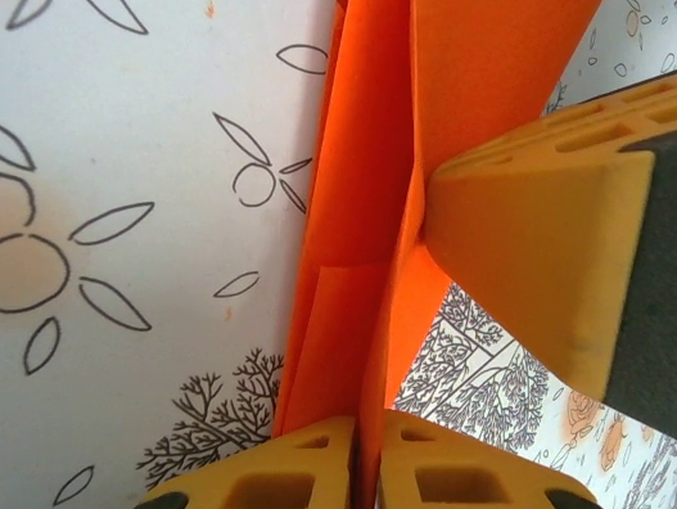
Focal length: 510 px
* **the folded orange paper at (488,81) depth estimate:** 9.1 centimeters.
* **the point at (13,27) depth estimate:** 5.4 centimeters.
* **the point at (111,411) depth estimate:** 6.8 centimeters.
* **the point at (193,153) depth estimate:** 6.9 centimeters.
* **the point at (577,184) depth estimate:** 6.2 centimeters.
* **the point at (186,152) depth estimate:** 6.8 centimeters.
